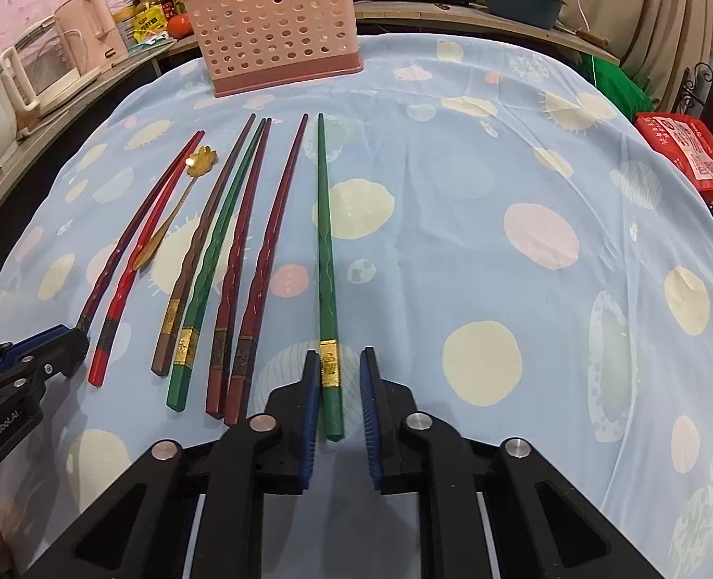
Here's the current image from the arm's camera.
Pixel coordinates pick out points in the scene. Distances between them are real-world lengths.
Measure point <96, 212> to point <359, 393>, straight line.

roughly 0.271 m

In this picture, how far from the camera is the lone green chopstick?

roughly 0.164 m

